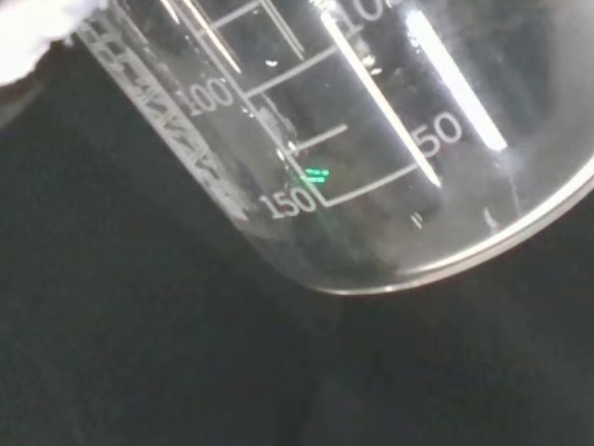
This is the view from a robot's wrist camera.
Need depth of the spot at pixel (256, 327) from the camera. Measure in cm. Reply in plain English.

Looks like 31.4 centimeters.

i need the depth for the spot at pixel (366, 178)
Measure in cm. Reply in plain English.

Approximately 16.7 centimeters.

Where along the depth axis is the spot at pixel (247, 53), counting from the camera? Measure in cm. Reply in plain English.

I'd estimate 16.0 centimeters.

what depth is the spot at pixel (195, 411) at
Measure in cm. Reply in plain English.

29.7 centimeters from the camera.

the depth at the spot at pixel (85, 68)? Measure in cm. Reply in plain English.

That's 26.6 centimeters.

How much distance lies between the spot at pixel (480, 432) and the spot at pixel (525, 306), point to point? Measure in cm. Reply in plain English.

Around 5.8 centimeters, point to point.

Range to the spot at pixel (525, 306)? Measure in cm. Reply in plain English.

Maybe 41.5 centimeters.

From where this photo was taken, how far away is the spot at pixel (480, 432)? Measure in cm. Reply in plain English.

I'd say 39.7 centimeters.

